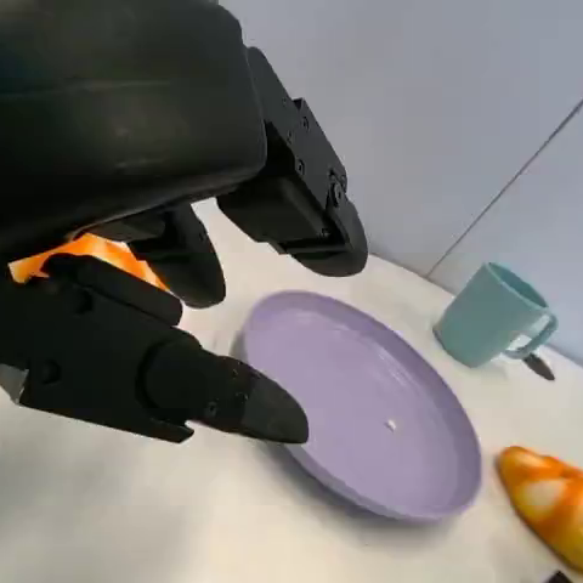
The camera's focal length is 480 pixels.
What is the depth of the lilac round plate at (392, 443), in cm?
32.8
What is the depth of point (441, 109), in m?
0.534
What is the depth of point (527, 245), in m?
0.625
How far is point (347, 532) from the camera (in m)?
0.279
